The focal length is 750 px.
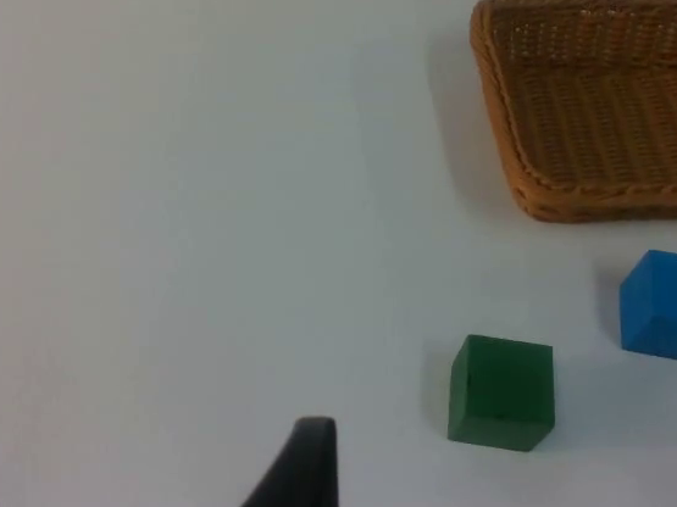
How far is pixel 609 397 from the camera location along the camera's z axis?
465mm

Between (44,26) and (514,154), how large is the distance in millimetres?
378

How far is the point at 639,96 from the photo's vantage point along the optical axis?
1.953ft

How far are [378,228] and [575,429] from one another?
0.600ft

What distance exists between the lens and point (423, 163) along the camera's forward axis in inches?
21.83

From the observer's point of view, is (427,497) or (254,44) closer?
(427,497)

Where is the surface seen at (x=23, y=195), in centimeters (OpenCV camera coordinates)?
(-21.0, -3.9, 51.0)

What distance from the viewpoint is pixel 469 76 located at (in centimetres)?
60.8

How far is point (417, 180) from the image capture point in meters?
0.55

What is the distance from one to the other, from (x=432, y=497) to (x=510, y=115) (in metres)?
0.25

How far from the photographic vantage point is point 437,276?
503mm

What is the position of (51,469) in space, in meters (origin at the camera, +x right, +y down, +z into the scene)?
(-0.156, 0.118, 0.415)

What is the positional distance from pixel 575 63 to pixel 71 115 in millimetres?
389

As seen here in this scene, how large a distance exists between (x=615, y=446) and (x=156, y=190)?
1.117 ft

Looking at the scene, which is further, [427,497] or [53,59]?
[53,59]

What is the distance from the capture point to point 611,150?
56.3 centimetres

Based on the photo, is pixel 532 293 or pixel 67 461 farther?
pixel 532 293

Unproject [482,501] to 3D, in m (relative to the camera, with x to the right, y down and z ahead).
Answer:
(0.082, 0.141, 0.424)

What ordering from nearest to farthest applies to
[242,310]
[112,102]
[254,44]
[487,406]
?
1. [487,406]
2. [242,310]
3. [112,102]
4. [254,44]

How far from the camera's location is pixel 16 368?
444 millimetres

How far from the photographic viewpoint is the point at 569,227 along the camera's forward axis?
0.53 meters

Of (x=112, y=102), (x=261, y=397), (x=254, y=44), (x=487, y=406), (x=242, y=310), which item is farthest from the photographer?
(x=254, y=44)

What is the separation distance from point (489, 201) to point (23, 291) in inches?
12.51
